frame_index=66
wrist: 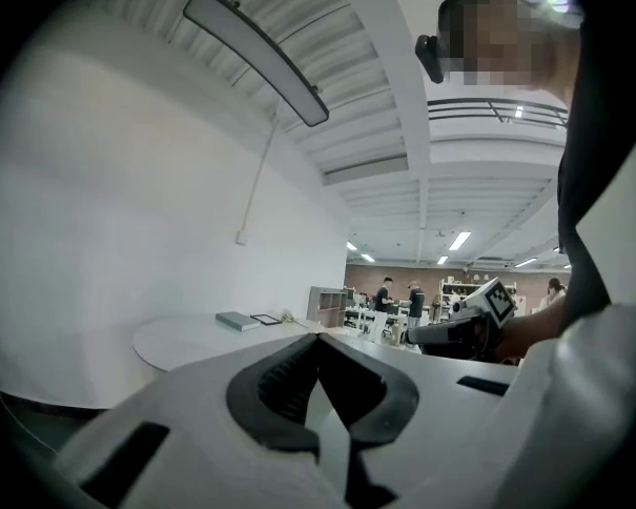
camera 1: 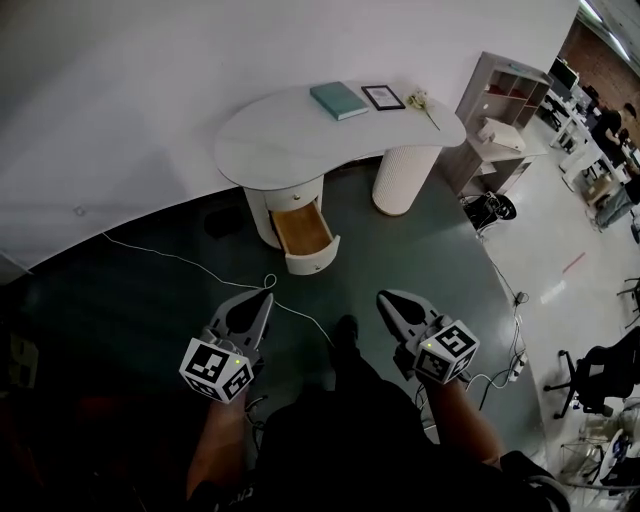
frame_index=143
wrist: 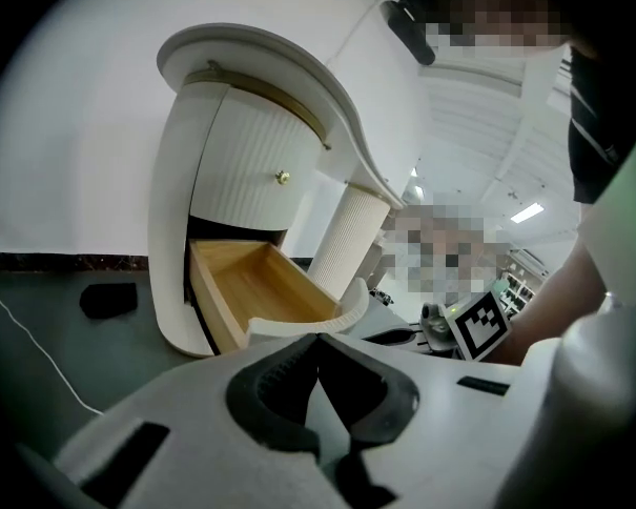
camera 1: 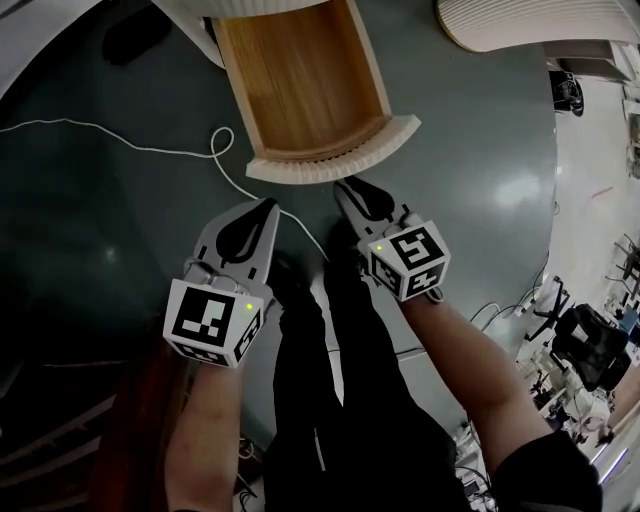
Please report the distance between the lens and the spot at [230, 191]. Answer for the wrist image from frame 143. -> 237 millimetres.
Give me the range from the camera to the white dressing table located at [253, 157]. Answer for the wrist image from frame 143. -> 225 millimetres.
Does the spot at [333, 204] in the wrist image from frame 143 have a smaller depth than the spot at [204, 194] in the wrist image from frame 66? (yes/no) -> No.
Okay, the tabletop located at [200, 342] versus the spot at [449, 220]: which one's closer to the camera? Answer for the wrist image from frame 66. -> The tabletop located at [200, 342].
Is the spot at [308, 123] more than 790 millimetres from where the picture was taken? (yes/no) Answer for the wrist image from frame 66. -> Yes.
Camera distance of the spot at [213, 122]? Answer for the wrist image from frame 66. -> 859 millimetres.
